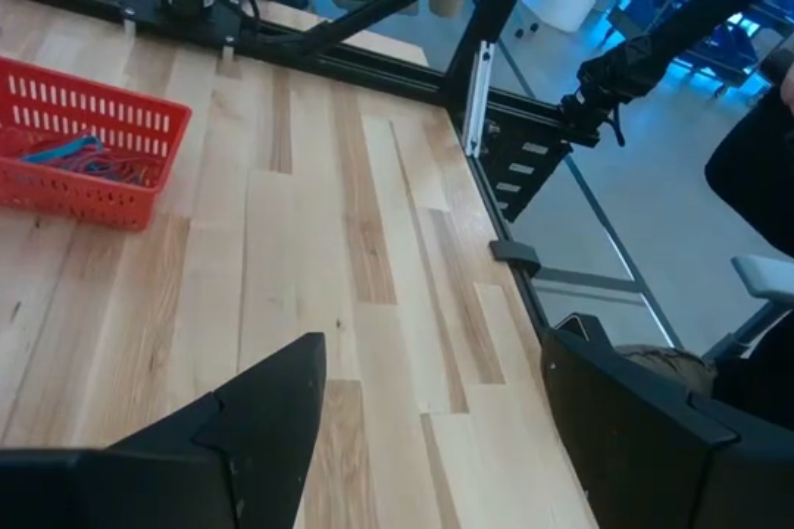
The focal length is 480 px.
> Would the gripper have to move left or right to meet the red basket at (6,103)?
Going by the photo, left.
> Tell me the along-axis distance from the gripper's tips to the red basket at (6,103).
30.0 centimetres forward.
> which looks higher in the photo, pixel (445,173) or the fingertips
In the photo, pixel (445,173) appears higher than the fingertips.
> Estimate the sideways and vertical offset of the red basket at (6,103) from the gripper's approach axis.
It's 32.2 centimetres left and 5.1 centimetres up in the gripper's frame.
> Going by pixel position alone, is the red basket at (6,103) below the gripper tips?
No.
